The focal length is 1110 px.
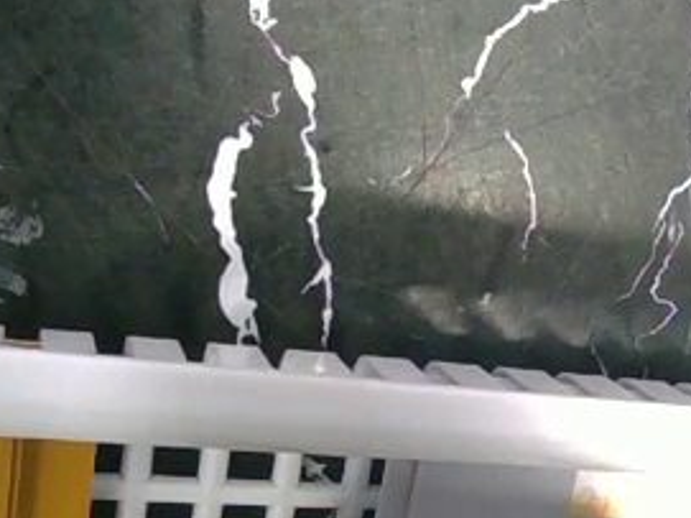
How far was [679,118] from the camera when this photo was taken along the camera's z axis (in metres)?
0.148

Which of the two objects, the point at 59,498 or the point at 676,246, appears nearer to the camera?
the point at 59,498

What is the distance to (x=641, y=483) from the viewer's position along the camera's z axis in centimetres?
14.7

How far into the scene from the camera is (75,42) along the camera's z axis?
0.130 meters

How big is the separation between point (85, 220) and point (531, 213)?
5.6cm

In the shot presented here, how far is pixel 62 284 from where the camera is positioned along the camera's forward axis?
13.6 cm

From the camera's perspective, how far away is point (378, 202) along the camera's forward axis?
0.467ft

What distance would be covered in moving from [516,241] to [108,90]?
5.4 cm

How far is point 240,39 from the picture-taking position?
13.3 centimetres

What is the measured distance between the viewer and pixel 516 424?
0.408ft

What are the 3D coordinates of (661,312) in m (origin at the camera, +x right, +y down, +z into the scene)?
(0.046, 0.008, 0.156)

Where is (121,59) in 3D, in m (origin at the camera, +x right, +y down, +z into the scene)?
(-0.024, -0.022, 0.131)

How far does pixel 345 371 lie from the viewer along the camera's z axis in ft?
0.443

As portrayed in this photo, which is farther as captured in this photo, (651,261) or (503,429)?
(651,261)

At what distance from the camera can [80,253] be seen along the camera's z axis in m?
0.136

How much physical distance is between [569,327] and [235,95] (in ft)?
0.182

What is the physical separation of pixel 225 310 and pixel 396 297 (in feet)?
0.072

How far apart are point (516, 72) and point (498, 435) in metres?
0.047

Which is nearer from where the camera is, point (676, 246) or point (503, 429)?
point (503, 429)

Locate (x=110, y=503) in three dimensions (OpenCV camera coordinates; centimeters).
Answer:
(-2.9, 3.1, 14.0)
